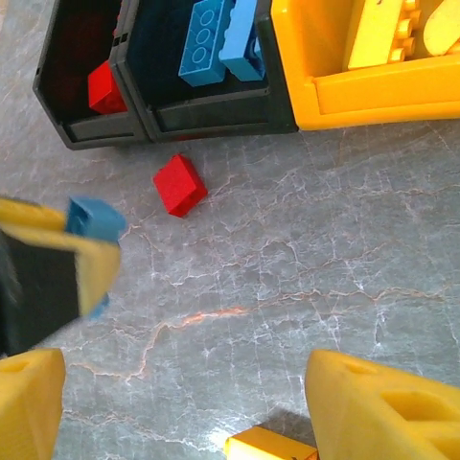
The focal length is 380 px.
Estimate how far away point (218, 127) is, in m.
0.249
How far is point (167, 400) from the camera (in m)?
0.273
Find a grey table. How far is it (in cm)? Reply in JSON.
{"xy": [334, 249], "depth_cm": 22.0}
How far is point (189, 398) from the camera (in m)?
0.262
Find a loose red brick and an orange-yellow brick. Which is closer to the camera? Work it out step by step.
Loose red brick: pixel (181, 185), depth ≈ 28.7 cm
Orange-yellow brick: pixel (265, 446), depth ≈ 19.9 cm
Comparison: 19.9 < 28.7
Closer to the camera: orange-yellow brick
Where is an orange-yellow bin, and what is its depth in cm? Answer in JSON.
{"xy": [392, 91], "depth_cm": 17.7}
